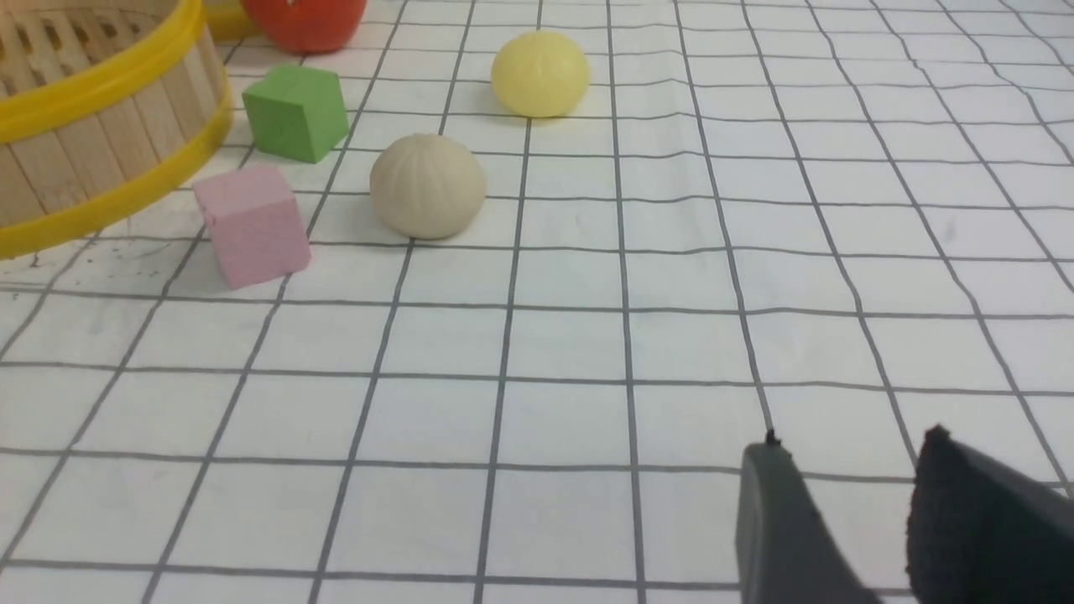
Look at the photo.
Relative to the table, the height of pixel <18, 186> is 0.033 metres.
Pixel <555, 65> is 0.033 metres above the table.
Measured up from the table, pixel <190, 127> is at 0.021 metres.
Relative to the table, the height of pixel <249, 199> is 0.037 metres.
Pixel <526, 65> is 0.033 metres above the table.
